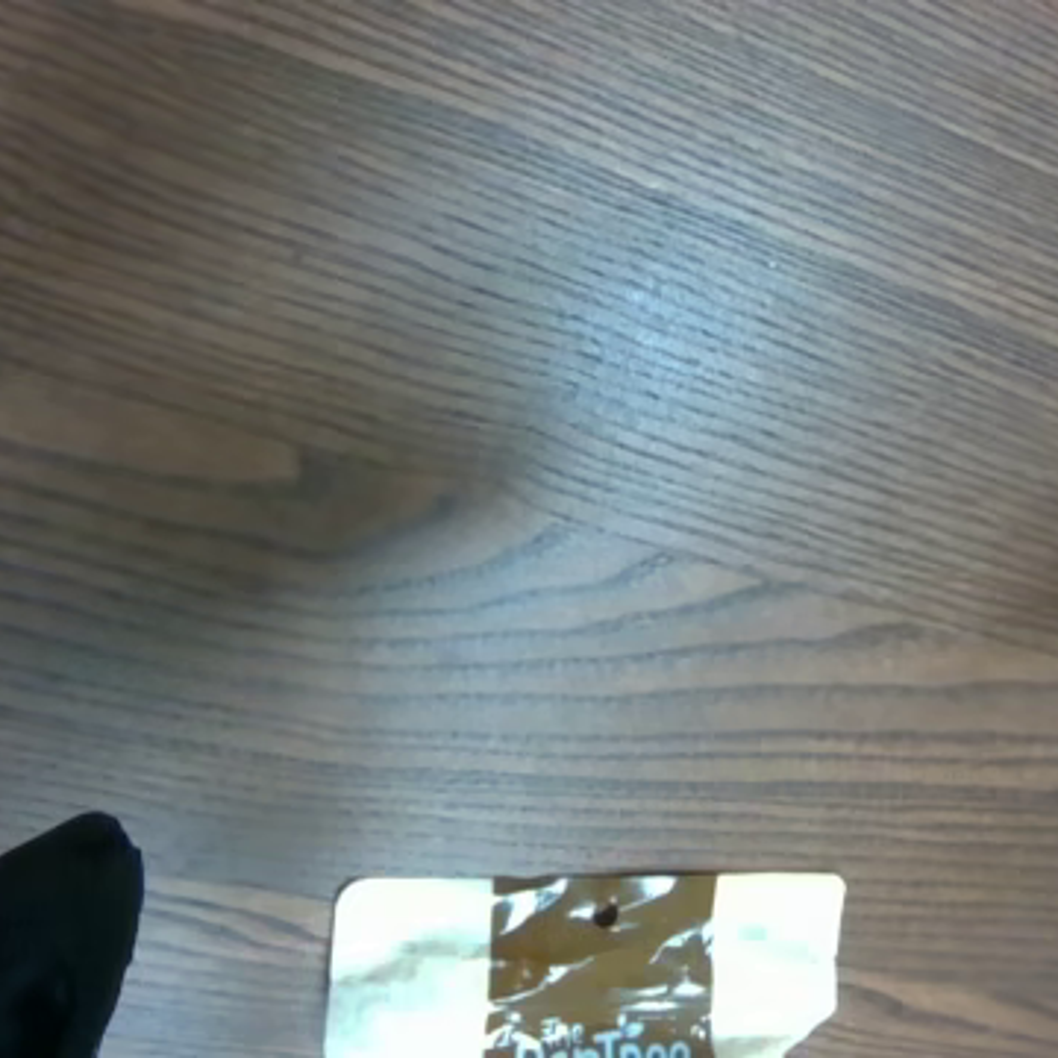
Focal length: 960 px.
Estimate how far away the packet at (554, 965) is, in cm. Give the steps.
True span ≈ 16.0 cm
Edge pixels: (333, 965), (833, 965)
Span in pixels = 833 - 333 = 500 px
Distance = focal length · true span / span in pixels = 960 · 16.0 / 500 = 30.7 cm
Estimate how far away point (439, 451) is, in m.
0.248
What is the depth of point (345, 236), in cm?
23.1
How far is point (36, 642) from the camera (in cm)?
23.5
